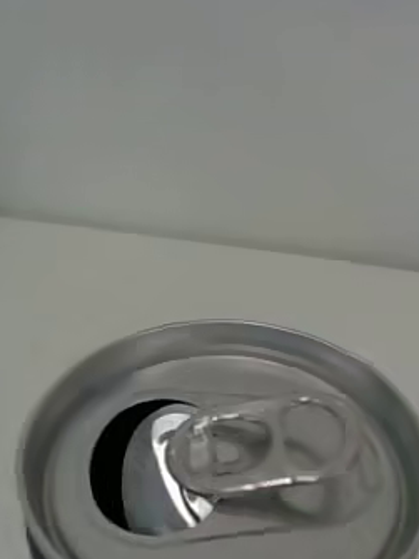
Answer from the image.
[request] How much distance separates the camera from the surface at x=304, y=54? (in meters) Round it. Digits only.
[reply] 0.29
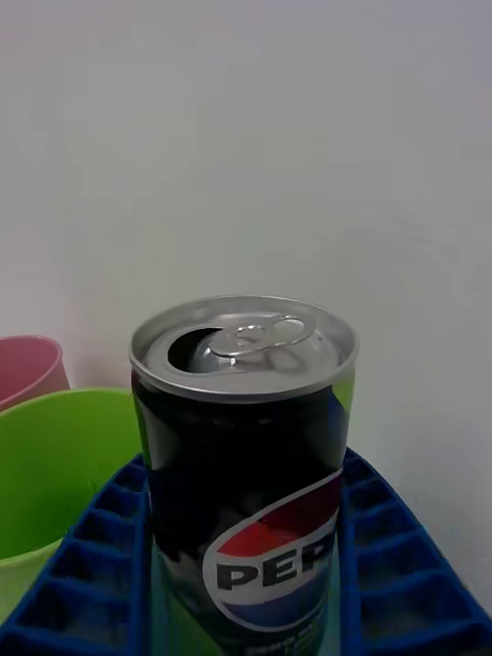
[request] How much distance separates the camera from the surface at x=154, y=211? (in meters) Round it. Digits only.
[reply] 0.30
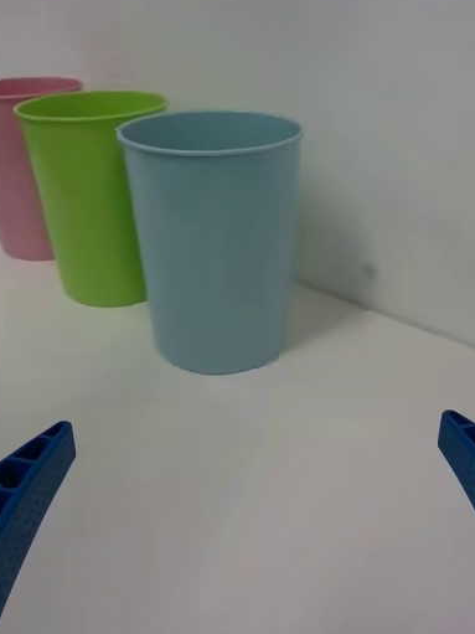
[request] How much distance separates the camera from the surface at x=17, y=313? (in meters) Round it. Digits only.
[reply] 0.58
